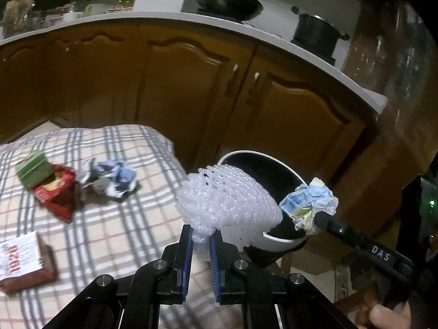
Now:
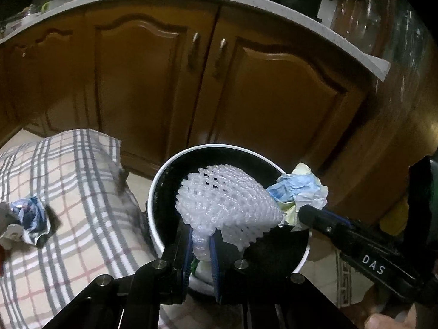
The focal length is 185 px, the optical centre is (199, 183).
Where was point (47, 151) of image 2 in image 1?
[119, 135]
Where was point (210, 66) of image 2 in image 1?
[244, 93]
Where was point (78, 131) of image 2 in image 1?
[141, 126]
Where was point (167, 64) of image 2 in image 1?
[208, 86]
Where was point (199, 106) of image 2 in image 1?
[230, 125]
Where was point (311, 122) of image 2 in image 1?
[319, 146]
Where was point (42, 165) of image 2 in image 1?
[116, 144]
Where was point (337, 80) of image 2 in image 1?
[342, 113]
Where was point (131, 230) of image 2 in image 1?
hidden
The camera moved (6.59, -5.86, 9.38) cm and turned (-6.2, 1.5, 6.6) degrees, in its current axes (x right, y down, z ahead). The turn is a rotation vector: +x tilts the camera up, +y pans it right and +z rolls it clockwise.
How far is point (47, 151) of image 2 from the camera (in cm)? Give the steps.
In image 1: (119, 135)
Lens distortion: too large to triangulate
Depth ≈ 21.7 cm
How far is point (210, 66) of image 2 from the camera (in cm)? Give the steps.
In image 1: (244, 93)
Lens distortion: too large to triangulate
Depth ≈ 42.0 cm
